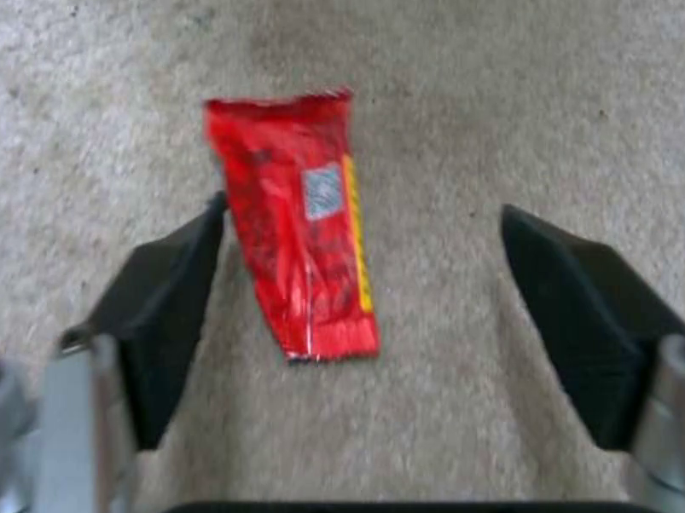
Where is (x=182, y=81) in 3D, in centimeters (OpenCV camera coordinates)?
(-6.2, -5.1, 15.9)

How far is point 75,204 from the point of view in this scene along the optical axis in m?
0.134

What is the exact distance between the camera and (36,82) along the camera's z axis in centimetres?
14.8

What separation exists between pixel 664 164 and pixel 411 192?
0.118 meters

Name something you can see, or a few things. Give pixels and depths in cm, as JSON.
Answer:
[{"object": "red wrapper", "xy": [298, 221], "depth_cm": 13.3}]

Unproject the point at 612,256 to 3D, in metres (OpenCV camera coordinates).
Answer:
(0.068, 0.000, 0.105)

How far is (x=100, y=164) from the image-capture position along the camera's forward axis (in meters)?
0.141

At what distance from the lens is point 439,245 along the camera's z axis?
0.488 feet

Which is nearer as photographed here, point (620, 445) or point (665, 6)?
point (620, 445)

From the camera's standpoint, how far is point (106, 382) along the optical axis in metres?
0.077

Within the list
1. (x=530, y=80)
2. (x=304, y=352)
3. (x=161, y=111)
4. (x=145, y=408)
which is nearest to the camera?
(x=145, y=408)

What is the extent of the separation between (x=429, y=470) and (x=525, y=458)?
0.031m

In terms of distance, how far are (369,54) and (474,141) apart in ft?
0.172

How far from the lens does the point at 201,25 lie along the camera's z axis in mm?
171

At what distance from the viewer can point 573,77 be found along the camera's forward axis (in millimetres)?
194

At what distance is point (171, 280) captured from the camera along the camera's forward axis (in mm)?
97

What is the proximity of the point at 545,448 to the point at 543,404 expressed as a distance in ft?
0.034

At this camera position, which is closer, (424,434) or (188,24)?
(424,434)
